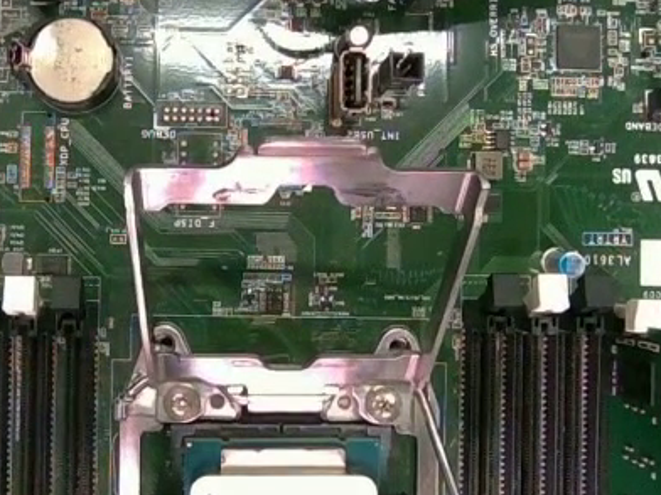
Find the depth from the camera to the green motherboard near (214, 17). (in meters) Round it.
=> It's about 0.16 meters away.
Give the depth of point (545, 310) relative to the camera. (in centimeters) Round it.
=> About 15 centimeters.
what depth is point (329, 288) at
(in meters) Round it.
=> 0.16 meters, roughly.
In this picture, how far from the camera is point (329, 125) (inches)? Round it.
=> Its depth is about 6 inches.
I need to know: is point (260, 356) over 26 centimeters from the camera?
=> no
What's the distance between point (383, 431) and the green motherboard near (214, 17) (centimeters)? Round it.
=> Straight line: 11 centimeters.
